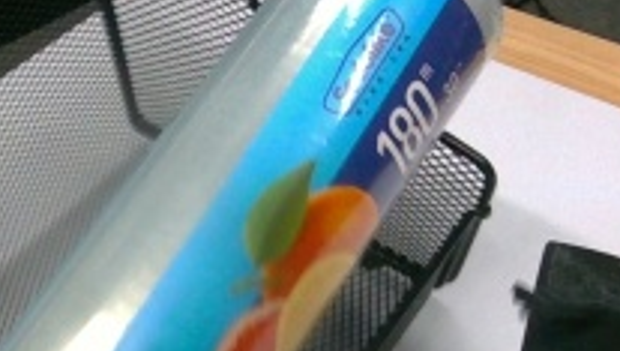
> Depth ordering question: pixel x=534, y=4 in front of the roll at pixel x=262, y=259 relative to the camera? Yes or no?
No.
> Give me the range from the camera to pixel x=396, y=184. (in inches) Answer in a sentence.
Along the camera's viewing axis, pixel x=396, y=184 is 6.7 in out.
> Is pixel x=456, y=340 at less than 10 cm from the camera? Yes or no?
No.
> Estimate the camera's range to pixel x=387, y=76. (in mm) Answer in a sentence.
From where the picture was taken, pixel x=387, y=76 is about 164 mm away.
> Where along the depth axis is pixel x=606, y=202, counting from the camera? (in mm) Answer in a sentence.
Pixel x=606, y=202 has a depth from the camera of 310 mm.
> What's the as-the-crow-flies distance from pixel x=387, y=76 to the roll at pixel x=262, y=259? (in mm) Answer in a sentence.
Measured in 3D, the distance from pixel x=387, y=76 to the roll at pixel x=262, y=259 is 54 mm.
